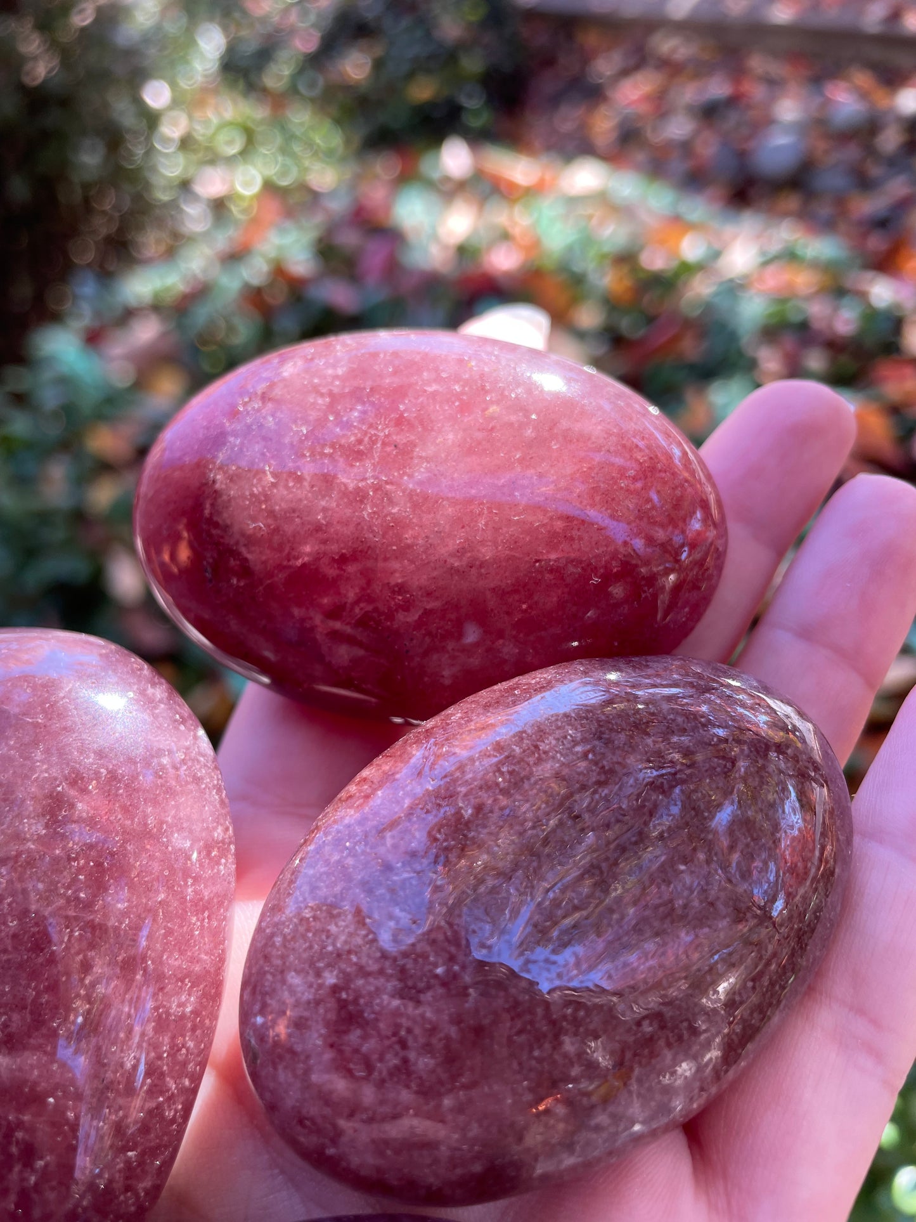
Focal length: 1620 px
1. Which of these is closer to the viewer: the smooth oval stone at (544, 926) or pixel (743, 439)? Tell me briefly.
Pretty sure it's the smooth oval stone at (544, 926).
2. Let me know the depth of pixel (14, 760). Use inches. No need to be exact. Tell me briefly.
Depth: 7 inches.
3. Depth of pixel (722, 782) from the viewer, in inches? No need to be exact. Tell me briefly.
7 inches from the camera.
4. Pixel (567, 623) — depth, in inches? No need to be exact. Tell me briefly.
Pixel (567, 623) sits about 7 inches away.
